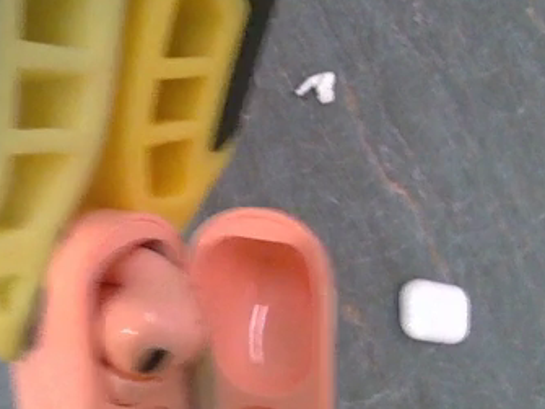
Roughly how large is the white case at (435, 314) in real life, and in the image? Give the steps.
True span ≈ 4.5 cm
Opposite edges: (435, 281), (435, 343)
Apparent span = 343 − 281 = 62 px
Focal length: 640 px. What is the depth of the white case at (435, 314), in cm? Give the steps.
Distance = focal length × true span / apparent span = 640 × 4.5 / 62 = 46.5 cm
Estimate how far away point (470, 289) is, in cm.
51.2
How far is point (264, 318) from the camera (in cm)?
9.9
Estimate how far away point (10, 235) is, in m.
0.086
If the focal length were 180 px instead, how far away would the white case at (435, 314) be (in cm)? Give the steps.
Distance = focal length × true span / apparent span = 180 × 4.5 / 62 = 13.1 cm
